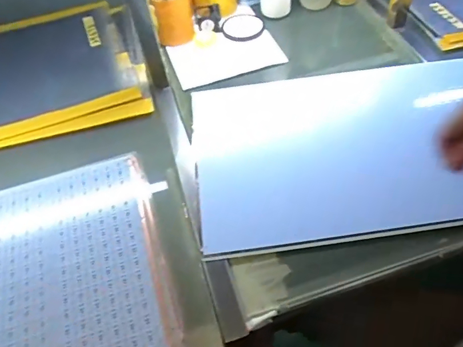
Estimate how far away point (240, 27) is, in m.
0.859
